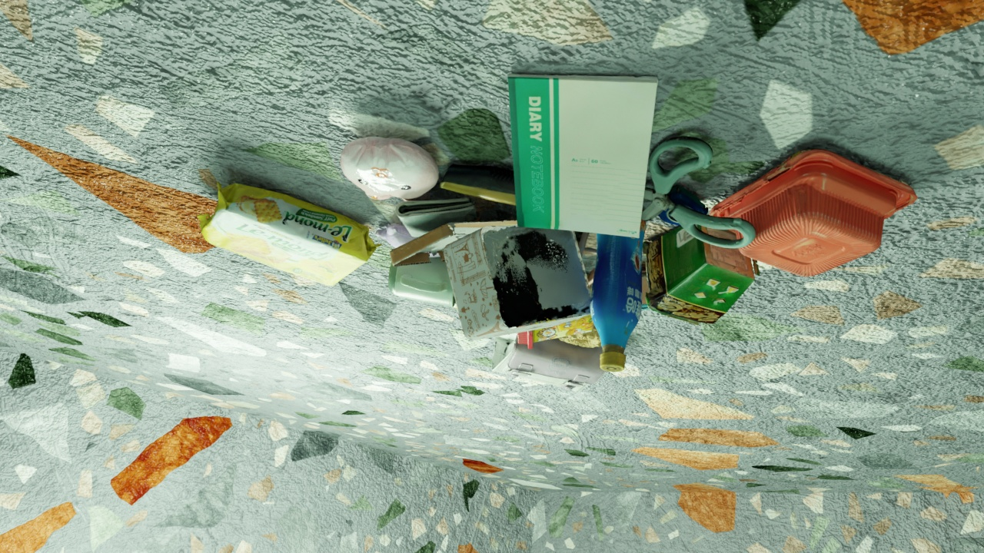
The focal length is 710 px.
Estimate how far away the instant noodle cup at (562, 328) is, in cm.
114.4
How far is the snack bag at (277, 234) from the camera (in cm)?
106.4
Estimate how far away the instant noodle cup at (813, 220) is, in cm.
82.7
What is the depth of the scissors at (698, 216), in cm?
81.1
